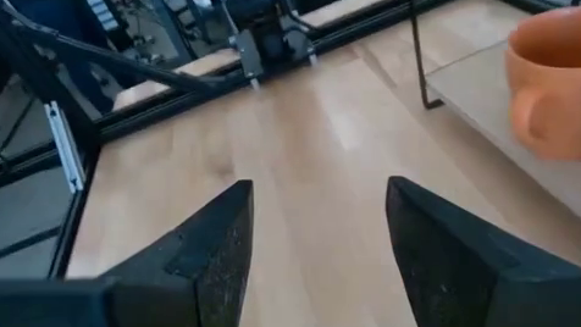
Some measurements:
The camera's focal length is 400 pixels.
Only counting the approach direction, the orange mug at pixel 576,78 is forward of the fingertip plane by 0.160 m.
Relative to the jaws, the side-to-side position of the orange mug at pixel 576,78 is 0.182 m right.
